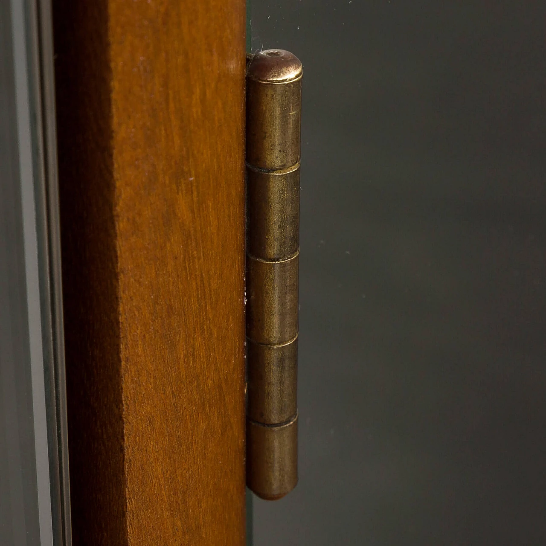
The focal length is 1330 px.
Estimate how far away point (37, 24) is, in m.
0.159
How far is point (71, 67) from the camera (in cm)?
16.4
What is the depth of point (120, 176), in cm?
16.6
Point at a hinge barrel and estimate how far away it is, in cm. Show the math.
Pixel: (272, 268)
Edges: (272, 498), (276, 49)
Apparent size = sqrt((276 - 272)^2 + (498 - 49)^2) = 449 px
Real size: about 6.7 cm
Depth = focal length * real size / apparent size = 1330 * 6.7 / 449 = 19.8 cm
